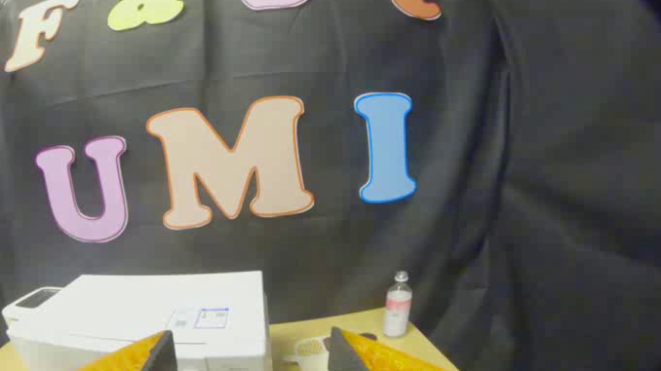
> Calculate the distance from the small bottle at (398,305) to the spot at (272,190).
distance from the small bottle at (398,305) to the spot at (272,190) is roughly 418mm
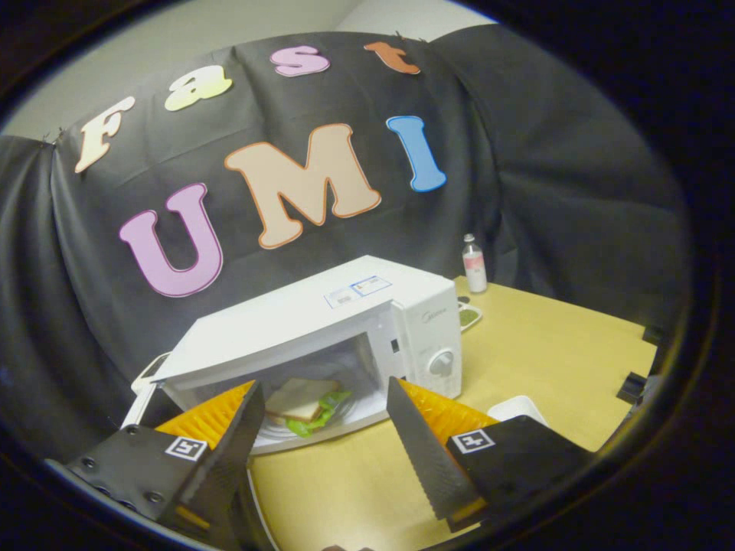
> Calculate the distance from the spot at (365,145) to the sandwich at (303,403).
distance from the spot at (365,145) to the sandwich at (303,403) is roughly 709mm
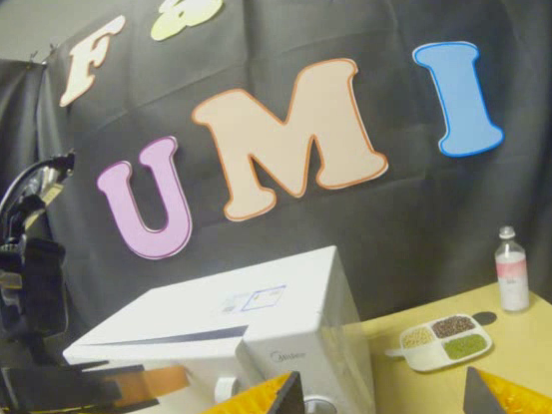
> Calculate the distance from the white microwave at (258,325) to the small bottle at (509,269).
distance from the white microwave at (258,325) to the small bottle at (509,269) is roughly 456mm
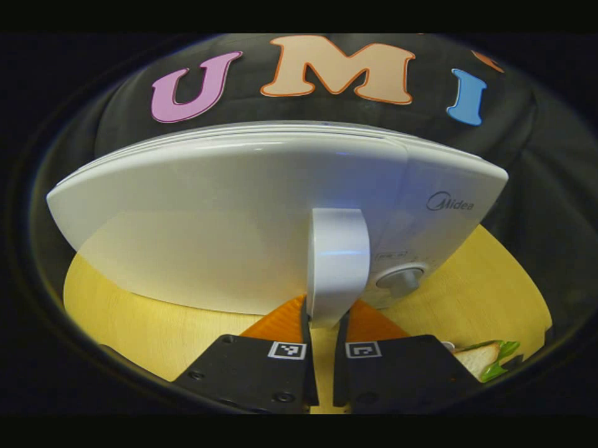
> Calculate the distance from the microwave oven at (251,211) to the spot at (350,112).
distance from the microwave oven at (251,211) to the spot at (350,112) is roughly 433mm
